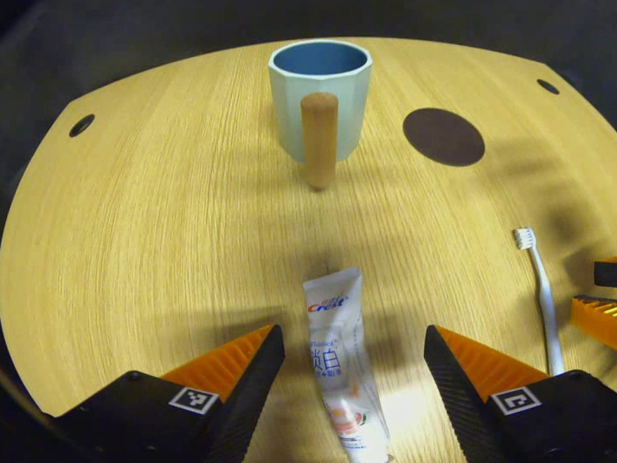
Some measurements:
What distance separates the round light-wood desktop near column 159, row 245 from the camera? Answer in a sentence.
The camera is separated from the round light-wood desktop near column 159, row 245 by 21.3 cm.
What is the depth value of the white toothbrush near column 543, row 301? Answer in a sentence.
The distance between the lens and the white toothbrush near column 543, row 301 is 15.8 cm.
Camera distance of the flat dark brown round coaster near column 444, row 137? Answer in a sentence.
The flat dark brown round coaster near column 444, row 137 is at a depth of 24.5 cm.
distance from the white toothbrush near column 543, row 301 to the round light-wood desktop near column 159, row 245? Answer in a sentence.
The real-world distance between the white toothbrush near column 543, row 301 and the round light-wood desktop near column 159, row 245 is approximately 32.4 cm.
